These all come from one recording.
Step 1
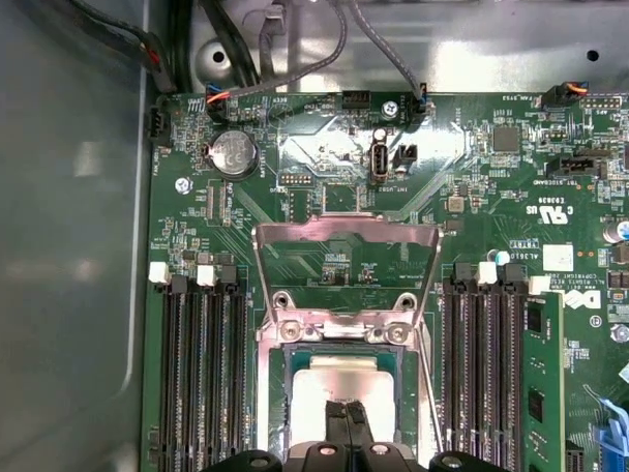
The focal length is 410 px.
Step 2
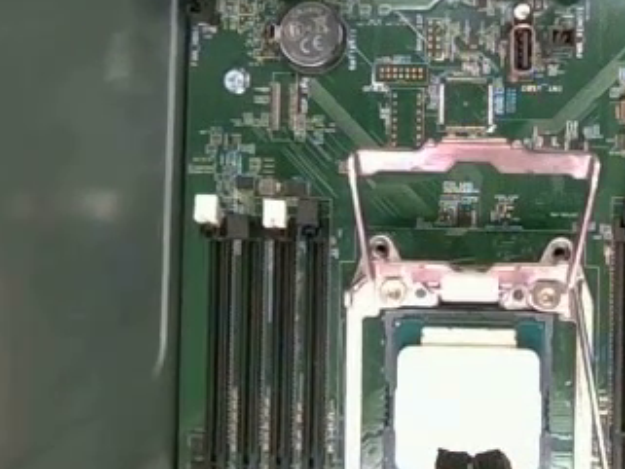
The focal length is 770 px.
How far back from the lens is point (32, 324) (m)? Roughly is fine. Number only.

0.18

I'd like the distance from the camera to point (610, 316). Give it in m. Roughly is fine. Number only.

0.23

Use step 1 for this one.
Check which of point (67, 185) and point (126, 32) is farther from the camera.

point (126, 32)

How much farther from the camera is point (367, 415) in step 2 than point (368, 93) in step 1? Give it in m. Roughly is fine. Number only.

0.06

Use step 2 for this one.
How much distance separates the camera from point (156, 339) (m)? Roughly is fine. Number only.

0.25

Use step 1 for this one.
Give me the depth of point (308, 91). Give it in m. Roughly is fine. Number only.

0.21

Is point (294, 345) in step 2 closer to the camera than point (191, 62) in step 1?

no

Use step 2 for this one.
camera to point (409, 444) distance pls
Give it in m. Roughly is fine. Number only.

0.23

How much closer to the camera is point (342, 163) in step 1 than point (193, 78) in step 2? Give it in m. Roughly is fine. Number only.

0.06

